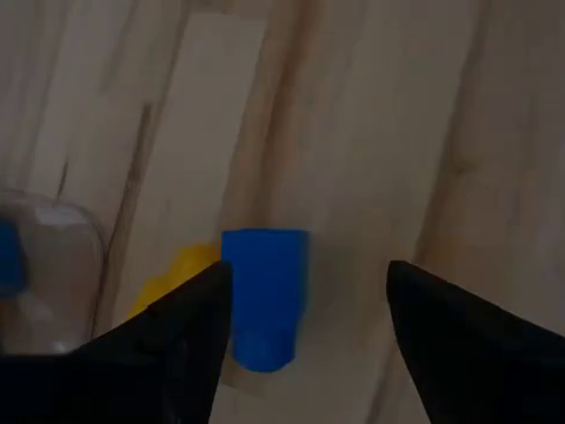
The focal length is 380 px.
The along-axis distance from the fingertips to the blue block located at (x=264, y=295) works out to 0.030m.
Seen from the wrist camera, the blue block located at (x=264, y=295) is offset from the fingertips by 0.017m left.
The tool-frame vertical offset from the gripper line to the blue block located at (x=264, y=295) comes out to 0.023m down.
